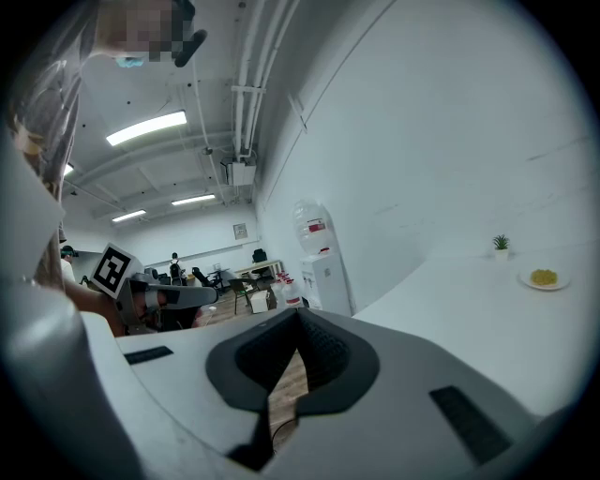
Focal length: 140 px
How far back from the lens is the point at (238, 310)? No need to be exact. Answer in a sentence. The point at (238, 310) lies at roughly 2.6 metres from the camera.
For this image, determine the depth of the point at (198, 156). No need to be exact. Answer in a sentence. From the lens, the point at (198, 156) is about 2.7 metres away.
Quick one: depth of the point at (363, 209)? No need to be exact. Answer in a sentence. Seen from the camera, the point at (363, 209) lies at a depth of 0.9 metres.
Between the point at (238, 310) and the point at (198, 156), what's the distance? No need to be exact. Answer in a sentence. Taking depth into account, the point at (238, 310) and the point at (198, 156) are 3.6 metres apart.
When you look at this photo, can you tell me which of the two, the point at (331, 201) or the point at (232, 266), is positioned farther away from the camera that took it? Answer in a sentence. Seen from the camera, of the point at (331, 201) and the point at (232, 266) the further one is the point at (232, 266).
Give the depth of the point at (294, 171) relative to the camera. No need to be exact. Answer in a sentence. The point at (294, 171) appears at a camera distance of 1.7 metres.
I'd like to know the distance between the point at (363, 209) and the point at (331, 201). No need to be exact. Answer in a sentence. The straight-line distance between the point at (363, 209) and the point at (331, 201) is 0.4 metres.
